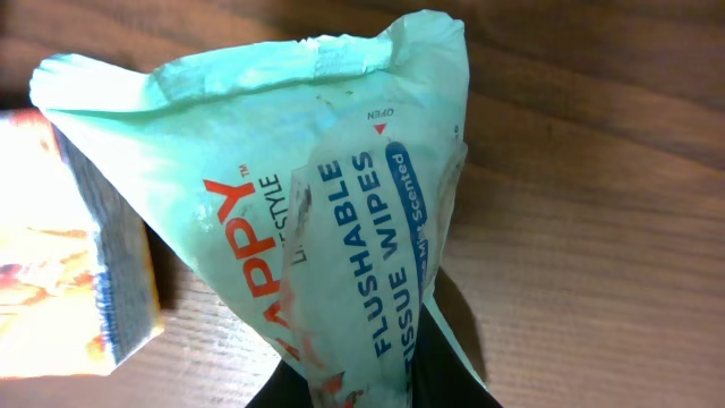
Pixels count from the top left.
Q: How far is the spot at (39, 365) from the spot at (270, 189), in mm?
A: approx 85mm
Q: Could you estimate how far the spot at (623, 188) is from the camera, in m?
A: Roughly 0.112m.
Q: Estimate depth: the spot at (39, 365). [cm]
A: Its depth is about 10.1cm.
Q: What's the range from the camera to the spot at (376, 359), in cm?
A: I'd estimate 6.9cm.
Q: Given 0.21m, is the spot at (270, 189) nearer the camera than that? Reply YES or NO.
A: YES
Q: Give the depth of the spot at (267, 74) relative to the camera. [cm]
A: That's 10.3cm.
